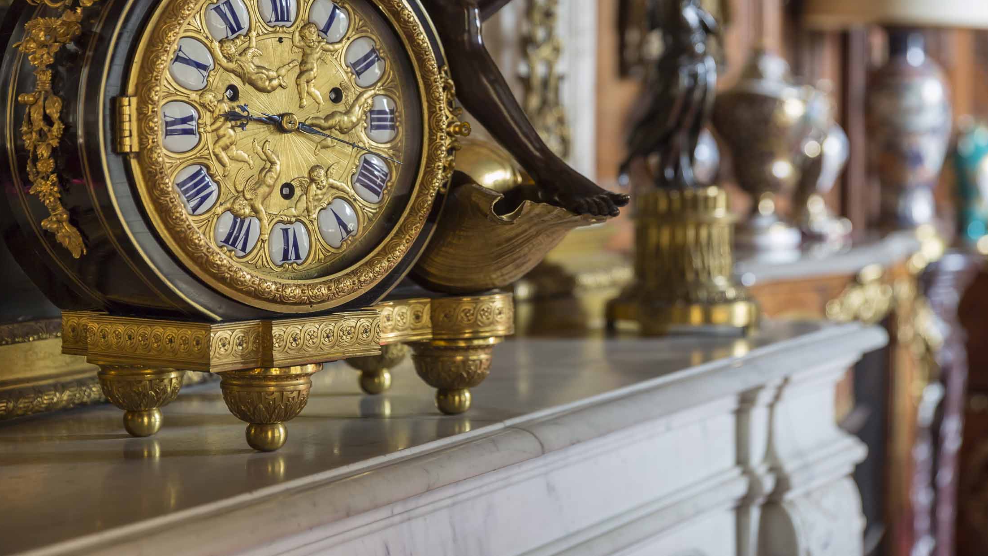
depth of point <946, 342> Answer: About 338.4 centimeters.
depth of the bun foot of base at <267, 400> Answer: About 143.3 centimeters.
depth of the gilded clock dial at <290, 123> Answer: About 143.3 centimeters.
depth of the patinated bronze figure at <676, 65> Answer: About 209.8 centimeters.
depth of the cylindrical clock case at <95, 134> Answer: About 134.4 centimeters.
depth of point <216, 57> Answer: About 139.7 centimeters.
